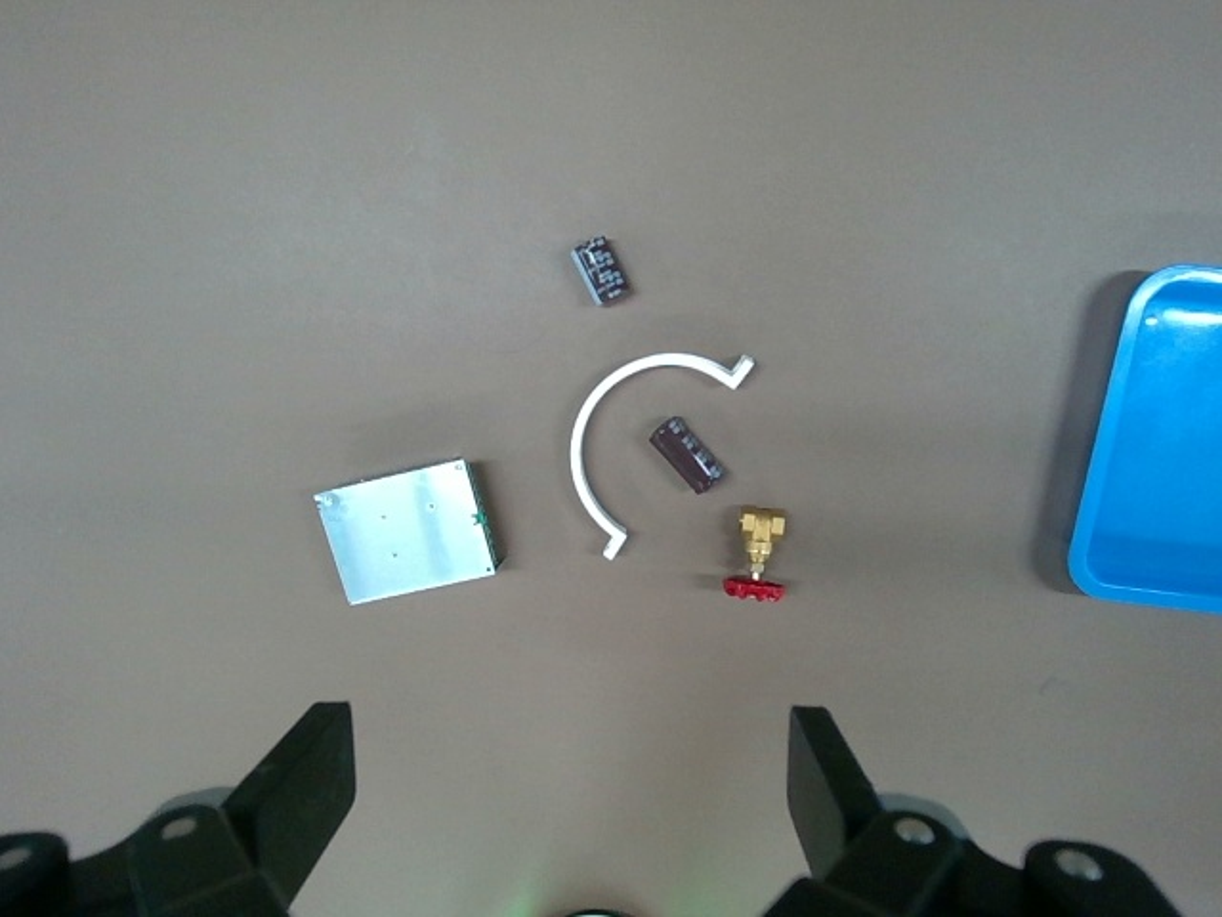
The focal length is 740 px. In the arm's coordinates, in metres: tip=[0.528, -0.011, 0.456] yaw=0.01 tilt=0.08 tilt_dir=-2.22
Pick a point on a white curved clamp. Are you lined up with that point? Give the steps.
White curved clamp: pixel (732, 377)
Spot straight below the gripper: (631, 458)
Offset right in the picture ≈ 0.080 m
Offset up in the picture ≈ 0.066 m
Picture right, in the arm's axes = (cos(yaw), sin(yaw)) = (cos(0.01), sin(0.01)) = (1.000, 0.010)
Picture up, in the arm's axes = (-sin(yaw), cos(yaw)) = (-0.010, 1.000)
Move = offset right * picture right + offset up * picture up = 0.080 * (1.000, 0.010) + 0.066 * (-0.010, 1.000) = (0.079, 0.067) m
New position = tip + move = (0.528, -0.011) + (0.079, 0.067) = (0.607, 0.056) m
Length of the move = sqrt(0.079^2 + 0.067^2) = 0.104 m
Lined up (within 0.02 m)? 0.104 >= 0.02, so no
